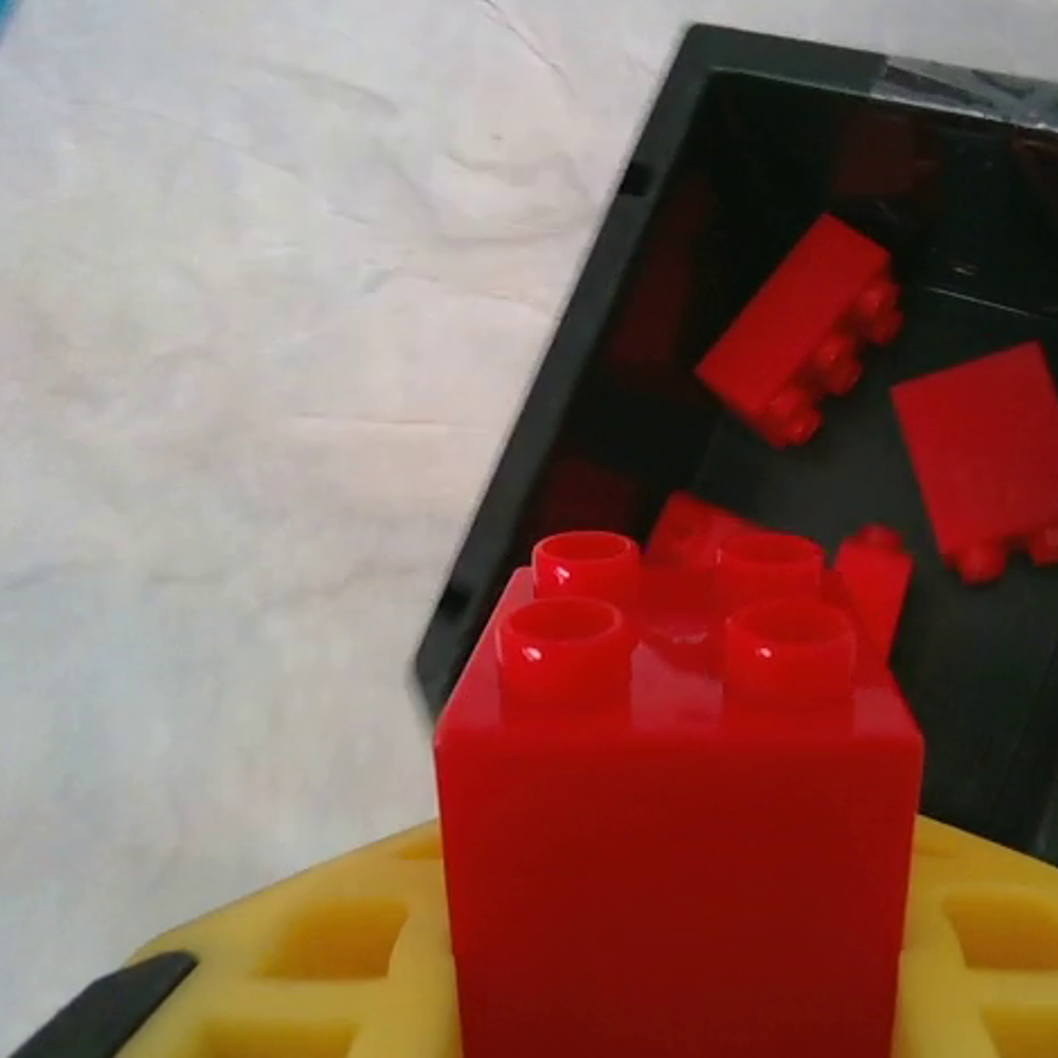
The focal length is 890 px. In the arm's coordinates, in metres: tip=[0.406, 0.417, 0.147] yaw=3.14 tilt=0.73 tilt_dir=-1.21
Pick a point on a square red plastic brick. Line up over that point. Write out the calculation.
Square red plastic brick: at (680, 811)
Going straight down, the gripper lands at: (836, 774)
Gap right in the image ≈ 0.013 m, ignoring height (the point only appears left of the landing spot because of the viewpoint)
Gap up in the image ≈ 0.008 m, ignoring height (the point only appears below the landing spot because of the viewpoint)
Image right, in the arm's axes = (cos(yaw), sin(yaw)) = (cos(3.14), sin(3.14)) = (-1.000, 0.002)
Image up, in the arm's axes = (-sin(yaw), cos(yaw)) = (-0.002, -1.000)
Move = gap right × image right + gap up × image up = 0.013 × (-1.000, 0.002) + 0.008 × (-0.002, -1.000) = (-0.013, -0.008) m
Goal = tip + move = (0.406, 0.417) + (-0.013, -0.008) = (0.393, 0.409) m
Distance to move = √((-0.013)² + (-0.008)²) = 0.015 m
Lined up already (within 0.02 m)? 0.015 < 0.02, so yes
